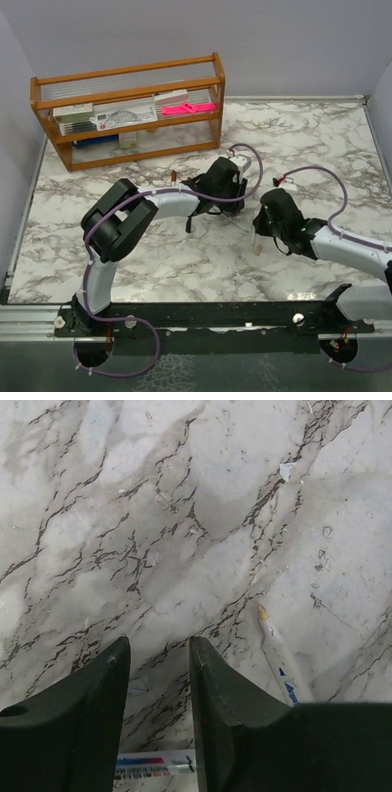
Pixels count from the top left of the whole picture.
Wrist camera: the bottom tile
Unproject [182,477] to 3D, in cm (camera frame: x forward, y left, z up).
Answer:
(15.6, 0.6, 5.2)

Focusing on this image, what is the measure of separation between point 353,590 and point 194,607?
9.0 centimetres

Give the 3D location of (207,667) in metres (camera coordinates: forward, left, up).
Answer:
(0.104, -0.003, -0.021)

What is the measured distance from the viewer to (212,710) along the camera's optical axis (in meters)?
0.076

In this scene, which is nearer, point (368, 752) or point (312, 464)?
point (368, 752)

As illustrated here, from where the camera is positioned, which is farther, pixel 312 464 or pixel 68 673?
pixel 312 464

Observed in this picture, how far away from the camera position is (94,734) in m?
0.083

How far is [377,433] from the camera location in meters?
0.191

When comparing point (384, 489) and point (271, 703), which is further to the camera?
point (384, 489)

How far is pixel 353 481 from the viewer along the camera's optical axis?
18.7cm

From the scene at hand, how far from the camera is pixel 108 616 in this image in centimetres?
14.8

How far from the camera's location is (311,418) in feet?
0.579

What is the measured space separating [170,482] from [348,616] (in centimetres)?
11.6

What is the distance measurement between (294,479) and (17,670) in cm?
15.2

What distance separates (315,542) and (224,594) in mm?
56

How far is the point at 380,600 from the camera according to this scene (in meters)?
0.198

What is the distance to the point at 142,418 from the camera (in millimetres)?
148
